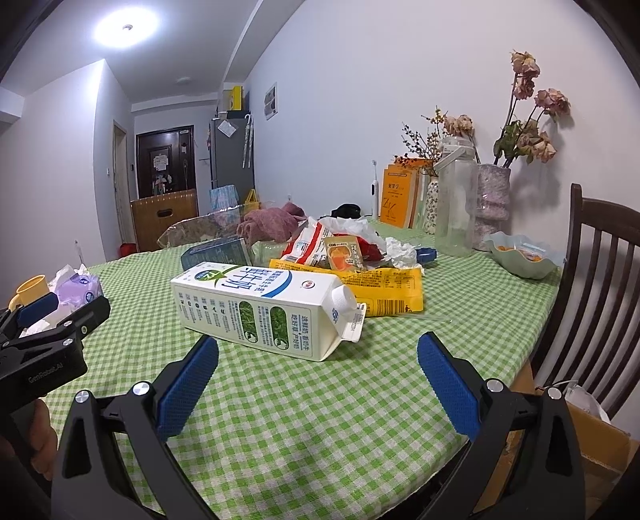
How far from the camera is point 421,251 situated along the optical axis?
493 millimetres

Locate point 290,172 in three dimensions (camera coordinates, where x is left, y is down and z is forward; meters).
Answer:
(0.235, -0.785, 1.973)

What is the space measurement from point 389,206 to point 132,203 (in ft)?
4.24

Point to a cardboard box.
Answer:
(600, 452)

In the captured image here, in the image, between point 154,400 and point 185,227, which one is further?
point 185,227

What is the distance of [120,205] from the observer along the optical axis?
2.74 m

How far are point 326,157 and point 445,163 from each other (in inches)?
43.43

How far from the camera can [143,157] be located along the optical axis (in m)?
3.46

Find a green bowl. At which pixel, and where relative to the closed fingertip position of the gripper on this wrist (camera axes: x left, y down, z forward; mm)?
[520,256], offset (-394, -53, 232)

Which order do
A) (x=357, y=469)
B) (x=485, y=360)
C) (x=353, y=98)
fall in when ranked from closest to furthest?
1. (x=357, y=469)
2. (x=485, y=360)
3. (x=353, y=98)

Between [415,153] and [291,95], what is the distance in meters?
1.46

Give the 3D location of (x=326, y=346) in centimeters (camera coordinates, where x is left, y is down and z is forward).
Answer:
(-0.8, 8.1, 23.7)

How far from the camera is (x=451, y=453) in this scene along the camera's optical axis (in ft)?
0.42

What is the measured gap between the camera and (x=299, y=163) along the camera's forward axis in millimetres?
1796

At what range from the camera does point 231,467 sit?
0.12 m

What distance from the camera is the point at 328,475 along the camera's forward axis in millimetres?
124

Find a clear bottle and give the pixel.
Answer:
(454, 200)

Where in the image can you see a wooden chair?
(592, 288)

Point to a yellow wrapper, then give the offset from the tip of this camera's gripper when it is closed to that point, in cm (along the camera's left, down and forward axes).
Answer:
[384, 292], offset (-8.8, 0.1, 19.5)

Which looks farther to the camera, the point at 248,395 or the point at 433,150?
the point at 433,150

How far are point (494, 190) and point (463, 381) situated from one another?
63.5cm

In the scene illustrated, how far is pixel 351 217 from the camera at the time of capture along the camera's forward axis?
1.20 meters
